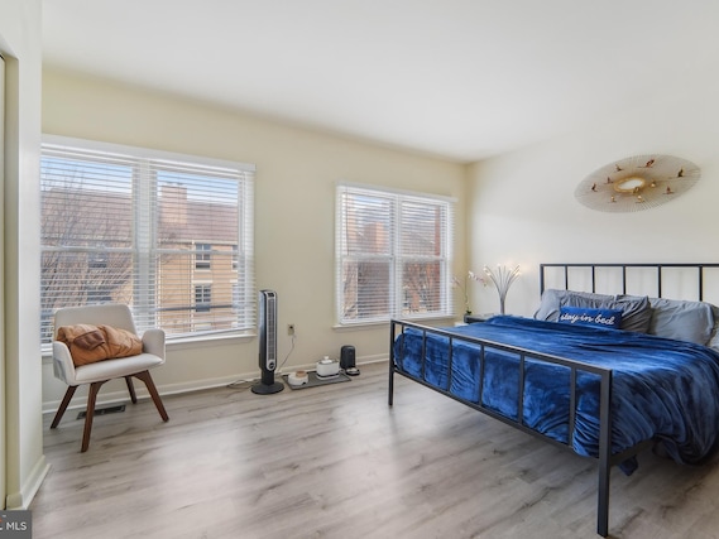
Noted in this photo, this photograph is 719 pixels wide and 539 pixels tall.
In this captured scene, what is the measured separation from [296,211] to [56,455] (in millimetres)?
2555

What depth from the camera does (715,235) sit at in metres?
2.73

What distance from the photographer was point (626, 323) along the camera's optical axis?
2760 millimetres

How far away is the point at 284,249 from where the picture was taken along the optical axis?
133 inches

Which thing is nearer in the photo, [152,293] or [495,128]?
[152,293]

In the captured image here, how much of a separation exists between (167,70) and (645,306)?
4151 millimetres

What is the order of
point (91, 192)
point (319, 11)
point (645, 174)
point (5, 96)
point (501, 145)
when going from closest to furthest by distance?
point (5, 96) < point (319, 11) < point (91, 192) < point (645, 174) < point (501, 145)

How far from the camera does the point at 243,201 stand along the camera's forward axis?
318 centimetres

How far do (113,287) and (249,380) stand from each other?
1429mm

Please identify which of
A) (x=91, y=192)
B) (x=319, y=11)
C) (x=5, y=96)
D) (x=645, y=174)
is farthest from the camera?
(x=645, y=174)

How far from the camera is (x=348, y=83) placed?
266 centimetres

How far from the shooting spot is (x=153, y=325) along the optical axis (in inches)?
111

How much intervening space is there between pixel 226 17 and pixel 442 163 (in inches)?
125

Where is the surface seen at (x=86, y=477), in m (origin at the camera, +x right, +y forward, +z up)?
(-1.45, 1.71, -1.11)

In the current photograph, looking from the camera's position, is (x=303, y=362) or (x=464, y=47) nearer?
(x=464, y=47)

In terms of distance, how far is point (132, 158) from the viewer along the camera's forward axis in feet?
8.85

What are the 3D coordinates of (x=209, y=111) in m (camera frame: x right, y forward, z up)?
(-1.40, 3.02, 1.46)

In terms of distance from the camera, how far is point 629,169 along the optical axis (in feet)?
10.3

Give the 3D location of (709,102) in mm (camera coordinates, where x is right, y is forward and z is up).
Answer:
(2745, 2708, 1313)

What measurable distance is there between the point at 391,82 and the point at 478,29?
2.46 feet

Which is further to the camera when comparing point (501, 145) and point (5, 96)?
point (501, 145)

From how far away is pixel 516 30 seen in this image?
2095 mm

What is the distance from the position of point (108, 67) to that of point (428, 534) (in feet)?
11.5
